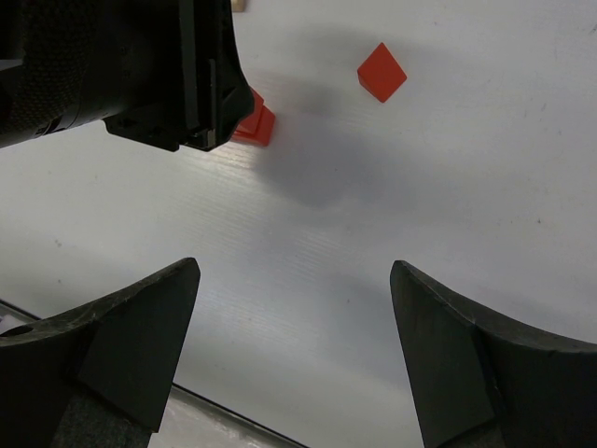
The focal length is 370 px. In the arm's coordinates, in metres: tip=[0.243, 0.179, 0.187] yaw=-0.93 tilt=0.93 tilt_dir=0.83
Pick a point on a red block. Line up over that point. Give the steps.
Red block: pixel (382, 75)
Where the gripper would land: (351, 251)
Offset right in the picture: about 0.029 m
Offset up in the picture: about 0.144 m
Picture right, in the arm's axes = (cos(yaw), sin(yaw)) = (cos(-0.93), sin(-0.93)) = (0.598, -0.802)
Picture up, in the arm's axes = (-sin(yaw), cos(yaw)) = (0.802, 0.598)
Move = offset right * picture right + offset up * picture up = 0.029 * (0.598, -0.802) + 0.144 * (0.802, 0.598) = (0.133, 0.063) m
Target = tip + move = (0.243, 0.179) + (0.133, 0.063) = (0.376, 0.242) m
Length of the move = sqrt(0.133^2 + 0.063^2) = 0.147 m
Lined up before moving (within 0.02 m)? 0.147 >= 0.02, so no
